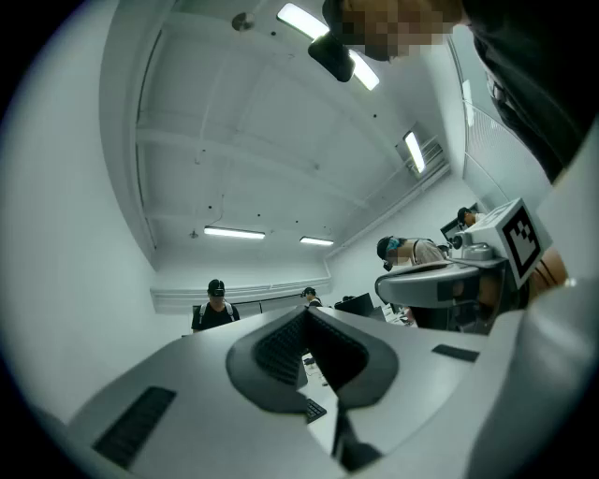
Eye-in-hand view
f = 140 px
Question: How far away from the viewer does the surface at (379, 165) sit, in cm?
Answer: around 275.4 centimetres

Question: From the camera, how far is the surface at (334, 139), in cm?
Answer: around 212.2 centimetres

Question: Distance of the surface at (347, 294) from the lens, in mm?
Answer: around 4107 millimetres

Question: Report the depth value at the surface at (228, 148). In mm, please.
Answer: around 1658 millimetres

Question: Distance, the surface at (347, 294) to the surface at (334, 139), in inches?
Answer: around 161.6 inches

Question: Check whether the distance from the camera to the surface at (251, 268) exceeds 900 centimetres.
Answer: no

